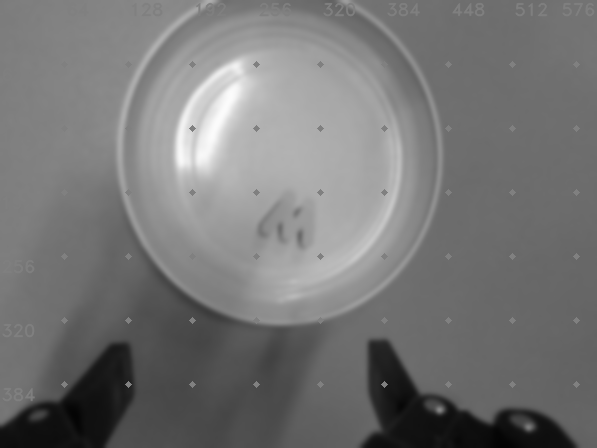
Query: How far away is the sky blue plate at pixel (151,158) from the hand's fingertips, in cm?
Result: 12.3 centimetres
